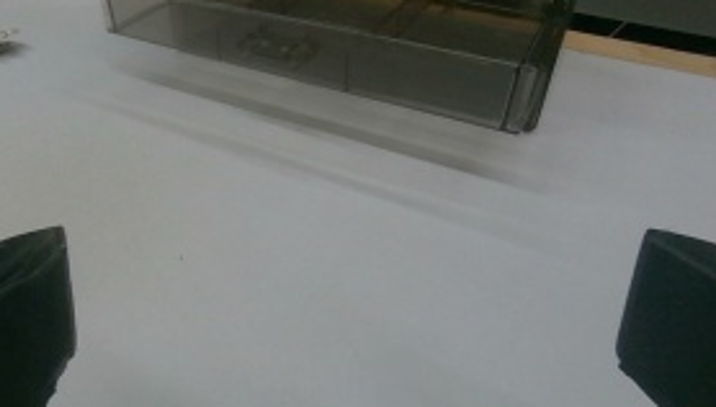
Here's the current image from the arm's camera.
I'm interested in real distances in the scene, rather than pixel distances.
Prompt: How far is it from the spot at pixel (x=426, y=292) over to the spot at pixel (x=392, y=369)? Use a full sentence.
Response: The Euclidean distance from the spot at pixel (x=426, y=292) to the spot at pixel (x=392, y=369) measures 38 mm.

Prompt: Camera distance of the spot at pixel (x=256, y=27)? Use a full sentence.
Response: The picture puts the spot at pixel (x=256, y=27) at a depth of 259 mm.

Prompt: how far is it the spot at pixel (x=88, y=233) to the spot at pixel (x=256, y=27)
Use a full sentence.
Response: The segment joining the spot at pixel (x=88, y=233) and the spot at pixel (x=256, y=27) has a length of 120 mm.

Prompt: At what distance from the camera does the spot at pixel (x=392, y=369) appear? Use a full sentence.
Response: The estimated depth of the spot at pixel (x=392, y=369) from the camera is 184 mm.

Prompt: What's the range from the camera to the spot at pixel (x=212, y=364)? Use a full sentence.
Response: The spot at pixel (x=212, y=364) lies at roughly 178 mm from the camera.

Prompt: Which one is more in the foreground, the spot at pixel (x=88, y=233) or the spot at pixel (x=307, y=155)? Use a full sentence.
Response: Of the spot at pixel (x=88, y=233) and the spot at pixel (x=307, y=155), the camera is closer to the spot at pixel (x=88, y=233).

